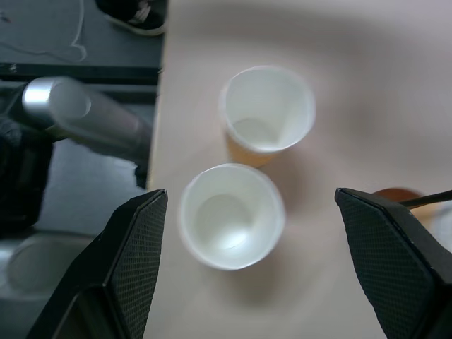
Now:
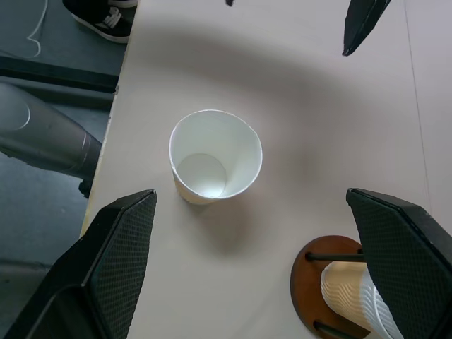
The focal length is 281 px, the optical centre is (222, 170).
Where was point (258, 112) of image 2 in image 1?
[303, 72]
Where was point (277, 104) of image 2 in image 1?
[321, 61]
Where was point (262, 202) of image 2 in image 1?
[315, 159]
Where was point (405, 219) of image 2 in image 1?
on the gripper
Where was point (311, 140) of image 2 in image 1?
[359, 94]
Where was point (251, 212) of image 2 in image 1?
[305, 170]
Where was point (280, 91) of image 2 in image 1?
[323, 48]
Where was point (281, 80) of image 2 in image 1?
[323, 37]
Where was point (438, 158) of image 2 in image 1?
out of view
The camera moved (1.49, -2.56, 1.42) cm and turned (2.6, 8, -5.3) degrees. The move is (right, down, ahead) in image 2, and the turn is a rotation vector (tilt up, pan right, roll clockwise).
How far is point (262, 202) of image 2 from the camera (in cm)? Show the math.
In image 1: (315, 159)
Lens distortion: small
Without the rotation = (315, 159) rotated by (-2.6, -8, 5.3) degrees = (273, 178)
Shift in y = 178 - 202 = -24 px
Pixels from centre = 178 - 170 = 8 px
Depth = (focal length × move down - pixels from centre × move ahead) / shift = (281 × (-2.56) - 8 × 1.42) / (-24) = (-719.36 - 11.36) / (-24) = -730.72 / (-24) = 30.4 cm
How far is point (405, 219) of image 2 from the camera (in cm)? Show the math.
In image 1: it moves with the camera, so can't triangulate
Depth by eye ≈ 7.2 cm
